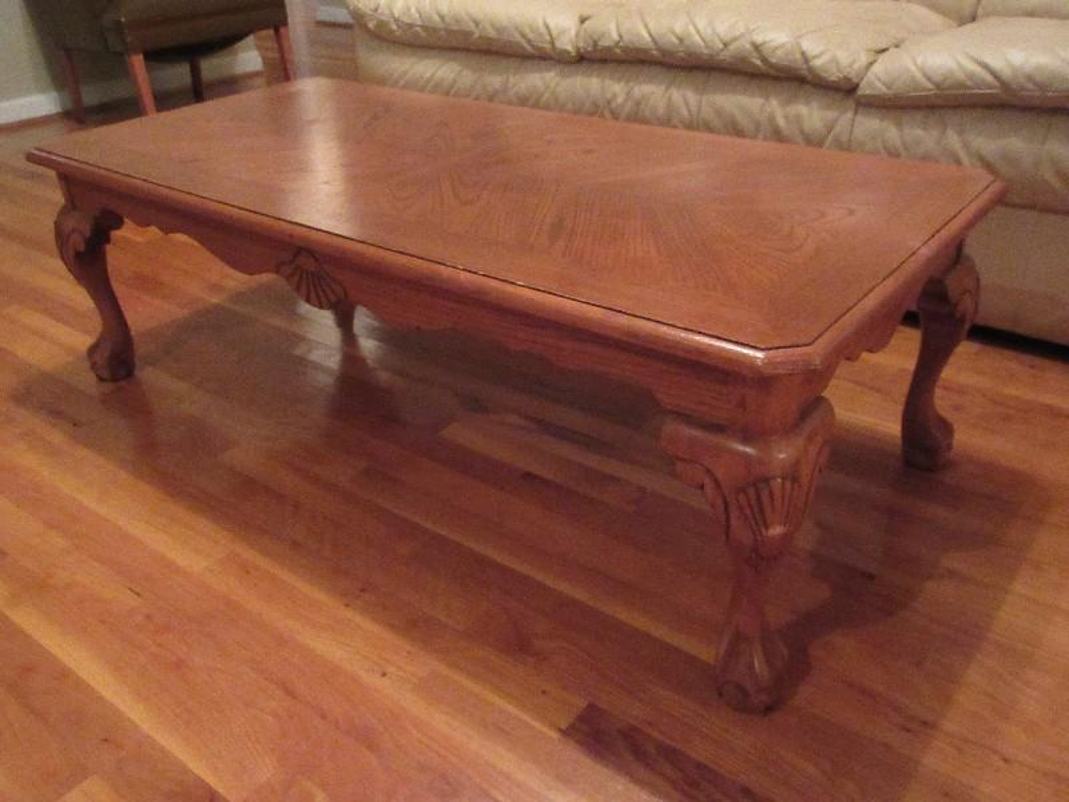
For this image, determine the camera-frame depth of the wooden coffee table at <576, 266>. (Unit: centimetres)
167.4 centimetres.
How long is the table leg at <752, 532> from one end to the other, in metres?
0.307 metres.
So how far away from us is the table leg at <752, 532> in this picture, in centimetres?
160.3 centimetres.
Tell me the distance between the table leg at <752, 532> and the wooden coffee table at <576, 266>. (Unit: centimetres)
37.5 centimetres.
